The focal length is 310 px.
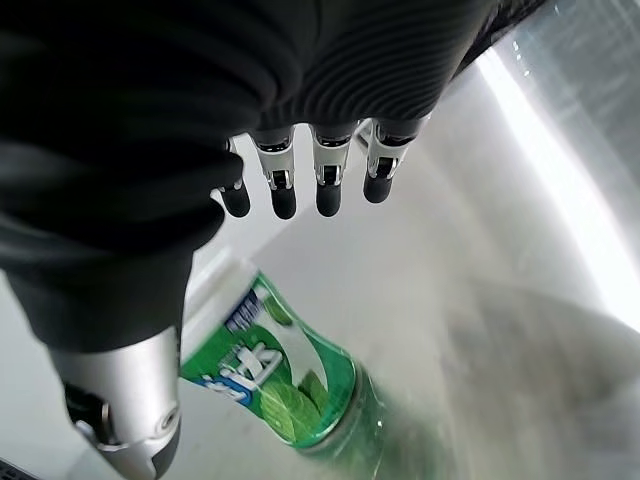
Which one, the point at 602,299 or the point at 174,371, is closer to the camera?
the point at 174,371

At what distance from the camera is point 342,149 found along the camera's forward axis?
121mm

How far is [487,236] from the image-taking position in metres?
0.18

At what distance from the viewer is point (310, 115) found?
80 millimetres

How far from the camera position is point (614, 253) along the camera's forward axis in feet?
0.41

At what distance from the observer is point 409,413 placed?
0.14m

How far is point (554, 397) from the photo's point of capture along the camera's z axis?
0.11 m

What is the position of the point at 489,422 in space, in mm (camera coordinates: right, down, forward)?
(67, 60, 114)

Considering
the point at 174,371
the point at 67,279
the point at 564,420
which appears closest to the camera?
the point at 67,279

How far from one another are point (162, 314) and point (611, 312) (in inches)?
5.77

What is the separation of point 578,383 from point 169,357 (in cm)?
12.7

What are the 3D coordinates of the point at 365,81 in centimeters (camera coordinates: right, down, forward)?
(1.3, -3.8, 6.9)

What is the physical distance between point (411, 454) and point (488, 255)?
0.10 metres

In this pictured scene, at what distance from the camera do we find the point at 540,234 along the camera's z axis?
15.2cm

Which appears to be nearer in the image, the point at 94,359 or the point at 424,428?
the point at 94,359

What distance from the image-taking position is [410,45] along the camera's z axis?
62 mm

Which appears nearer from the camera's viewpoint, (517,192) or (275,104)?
(275,104)

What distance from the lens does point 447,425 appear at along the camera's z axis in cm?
12.3

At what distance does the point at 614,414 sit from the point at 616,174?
11.7 cm

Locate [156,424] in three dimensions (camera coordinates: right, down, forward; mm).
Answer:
(-31, 35, 66)

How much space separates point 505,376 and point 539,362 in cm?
1.3

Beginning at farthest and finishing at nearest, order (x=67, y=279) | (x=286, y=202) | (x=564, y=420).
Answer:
(x=286, y=202), (x=564, y=420), (x=67, y=279)
